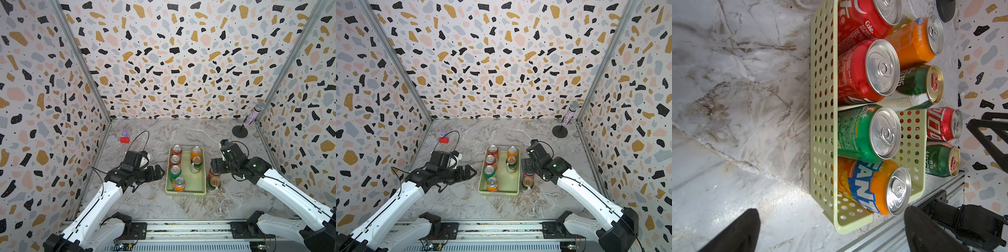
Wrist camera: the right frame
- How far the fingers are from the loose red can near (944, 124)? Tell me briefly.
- My estimate: 28.9cm.
